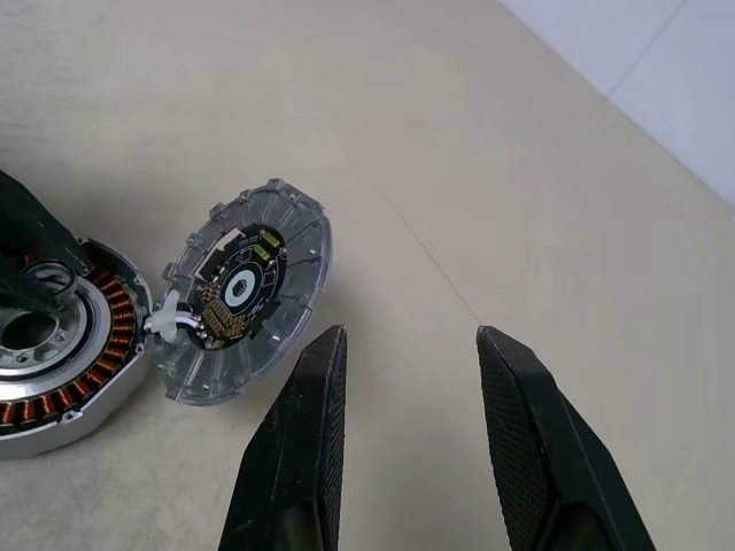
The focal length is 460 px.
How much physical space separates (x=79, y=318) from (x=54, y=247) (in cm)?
3.1

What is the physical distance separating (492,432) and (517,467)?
0.045ft

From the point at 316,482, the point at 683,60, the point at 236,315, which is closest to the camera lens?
the point at 316,482

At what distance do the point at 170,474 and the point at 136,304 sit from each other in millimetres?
73

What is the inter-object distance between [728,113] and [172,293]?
0.493 meters

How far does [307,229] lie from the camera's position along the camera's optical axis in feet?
0.539

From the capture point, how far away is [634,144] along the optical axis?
1.578 ft

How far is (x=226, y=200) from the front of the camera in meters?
0.274

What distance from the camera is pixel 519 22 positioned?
52.8 centimetres

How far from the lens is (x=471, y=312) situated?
26.9 centimetres

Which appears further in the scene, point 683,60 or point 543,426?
point 683,60

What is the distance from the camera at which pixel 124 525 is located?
165mm

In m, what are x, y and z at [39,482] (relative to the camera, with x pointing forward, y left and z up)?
(0.165, 0.121, -0.078)

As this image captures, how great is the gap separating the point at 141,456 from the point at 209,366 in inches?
2.46

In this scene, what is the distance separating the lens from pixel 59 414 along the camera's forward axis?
169 mm

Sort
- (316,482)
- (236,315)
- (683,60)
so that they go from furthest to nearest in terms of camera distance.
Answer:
(683,60)
(236,315)
(316,482)

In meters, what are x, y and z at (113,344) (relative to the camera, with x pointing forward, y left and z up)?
(0.185, 0.104, -0.029)

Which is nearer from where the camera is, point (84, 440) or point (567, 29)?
point (84, 440)

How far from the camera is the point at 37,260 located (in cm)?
17.8

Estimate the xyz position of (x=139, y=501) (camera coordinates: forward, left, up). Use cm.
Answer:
(17.0, 8.6, -8.7)

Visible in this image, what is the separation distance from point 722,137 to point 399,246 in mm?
351

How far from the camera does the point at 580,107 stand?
48.4 centimetres

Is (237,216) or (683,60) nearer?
(237,216)
